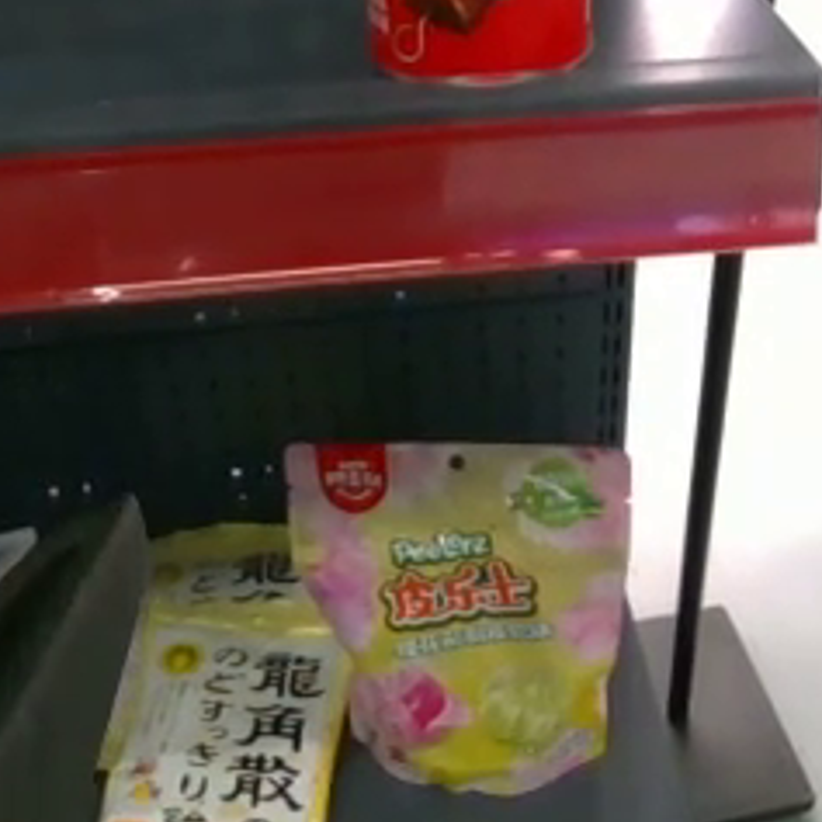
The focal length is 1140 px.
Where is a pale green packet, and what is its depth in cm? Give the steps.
Position in the image: (456, 612)
Edge pixels: (328, 616), (622, 622)
Apparent span = √((622 − 328)² + (622 − 616)²) = 294 px
Real span ≈ 15.4 cm
Depth = focal length × real span ÷ apparent span = 1140 × 15.4 ÷ 294 = 59.7 cm
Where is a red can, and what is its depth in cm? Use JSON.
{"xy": [480, 5], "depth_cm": 30.3}
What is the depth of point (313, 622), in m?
0.720
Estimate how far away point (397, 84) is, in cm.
31.6
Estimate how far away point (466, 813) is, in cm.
64.9
